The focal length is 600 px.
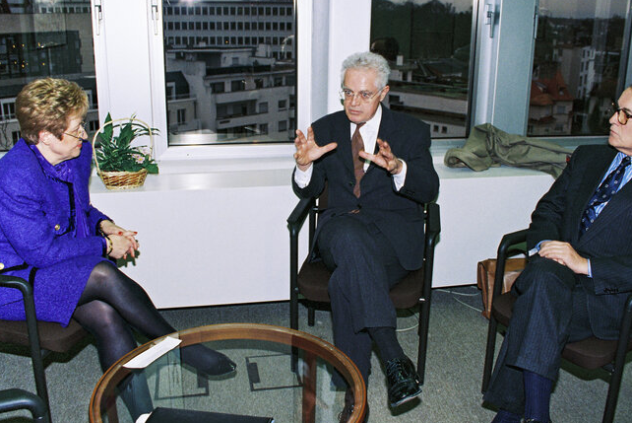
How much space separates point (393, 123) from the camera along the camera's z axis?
2582 millimetres

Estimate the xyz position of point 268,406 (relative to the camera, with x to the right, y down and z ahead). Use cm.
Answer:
(-14, 57, 174)

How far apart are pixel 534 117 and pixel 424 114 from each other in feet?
2.19

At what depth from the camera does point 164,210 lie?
279 centimetres

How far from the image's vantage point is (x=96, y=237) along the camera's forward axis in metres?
2.21

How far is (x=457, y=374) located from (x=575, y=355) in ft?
2.49

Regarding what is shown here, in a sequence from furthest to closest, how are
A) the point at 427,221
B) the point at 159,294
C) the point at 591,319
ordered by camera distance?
1. the point at 159,294
2. the point at 427,221
3. the point at 591,319

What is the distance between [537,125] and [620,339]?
2.07 meters

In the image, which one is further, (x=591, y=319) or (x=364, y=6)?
(x=364, y=6)

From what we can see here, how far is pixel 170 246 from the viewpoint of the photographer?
2855 mm

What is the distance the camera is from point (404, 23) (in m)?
3.39

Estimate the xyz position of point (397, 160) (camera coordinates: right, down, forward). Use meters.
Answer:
(0.32, -0.20, 2.36)

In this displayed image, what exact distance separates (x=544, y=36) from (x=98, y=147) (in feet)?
8.70

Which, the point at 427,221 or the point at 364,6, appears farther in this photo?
the point at 364,6

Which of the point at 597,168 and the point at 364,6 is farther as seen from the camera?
the point at 364,6

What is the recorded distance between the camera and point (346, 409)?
65.7 inches

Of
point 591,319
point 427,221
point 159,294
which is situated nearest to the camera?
point 591,319

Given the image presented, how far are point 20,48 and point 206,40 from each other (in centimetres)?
91

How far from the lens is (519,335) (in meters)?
2.05

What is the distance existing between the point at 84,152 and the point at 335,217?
3.45 feet

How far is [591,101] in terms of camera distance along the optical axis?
397cm

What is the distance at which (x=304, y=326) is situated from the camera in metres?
3.05

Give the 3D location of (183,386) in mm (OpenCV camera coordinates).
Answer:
(-402, 528, 1818)
